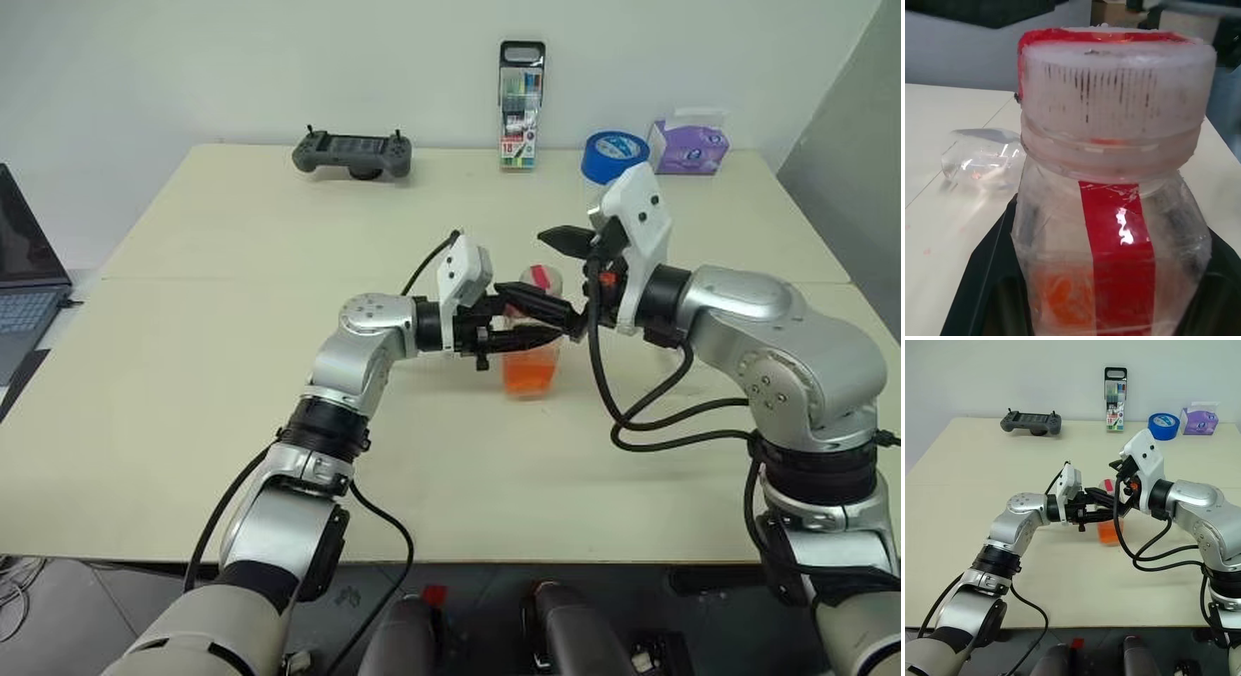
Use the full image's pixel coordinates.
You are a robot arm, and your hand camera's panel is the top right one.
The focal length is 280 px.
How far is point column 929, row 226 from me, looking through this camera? I'd say 269 mm.
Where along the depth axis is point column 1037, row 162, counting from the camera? Looks like 64 mm.
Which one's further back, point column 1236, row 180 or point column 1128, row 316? Point column 1236, row 180, by depth.
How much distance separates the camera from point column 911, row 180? Somewhere near 331 mm.
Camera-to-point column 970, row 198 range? That's 307 mm.
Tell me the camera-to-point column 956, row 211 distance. The depth is 289 mm.
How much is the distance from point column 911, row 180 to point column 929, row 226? ~93 mm
